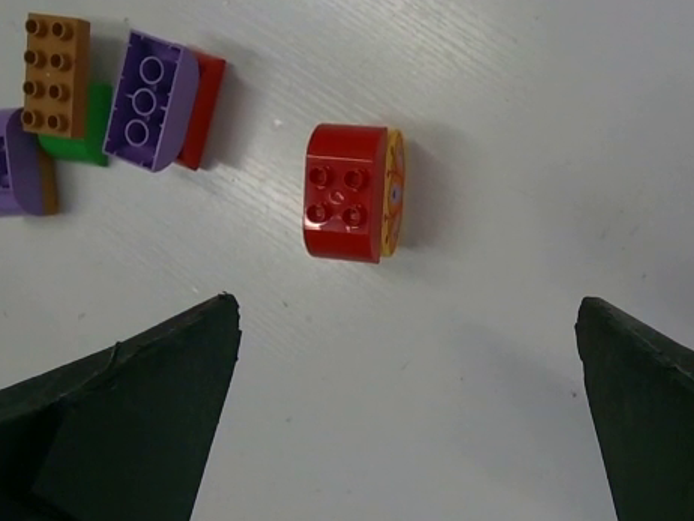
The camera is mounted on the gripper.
Input: To push the curved purple brick located at [8, 161] closer to the red brick located at [200, 107], which way in the camera image should the gripper shove it, left or right?
Output: right
Input: In a horizontally flipped copy of this photo, which side would the red brick located at [200, 107] be on compared with the orange brick located at [56, 72], left or right?
Output: left
Input: If the screen darkens row by row starting at the bottom, which of the red brick located at [200, 107] or the red-and-yellow brick located at [352, 192] goes dark first?
Output: the red-and-yellow brick
Input: Drawing a vertical line through the curved purple brick located at [8, 161], how many of the red-and-yellow brick located at [352, 192] and the curved purple brick located at [8, 161] lie strictly to its left in the picture: none or one?
Output: none
Input: If I want to set a napkin beside the orange brick located at [56, 72] on the side facing the red-and-yellow brick located at [352, 192], which side of the orange brick located at [56, 72] is that in the image, right or left?
Output: right
